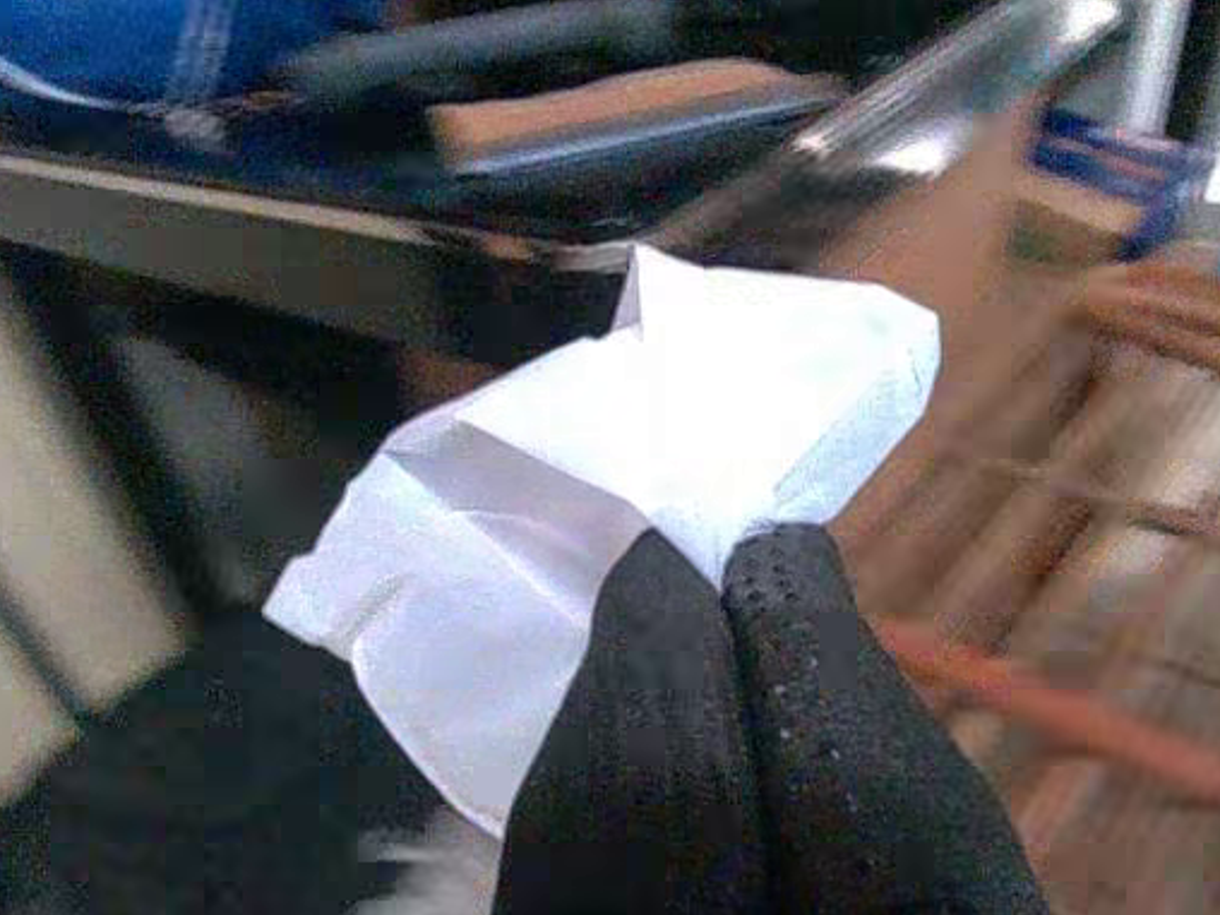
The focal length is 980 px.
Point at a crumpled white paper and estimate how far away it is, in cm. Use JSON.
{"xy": [628, 486], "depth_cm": 9.1}
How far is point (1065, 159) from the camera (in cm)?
89.4
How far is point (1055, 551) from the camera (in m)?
0.531
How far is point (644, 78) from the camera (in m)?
0.482
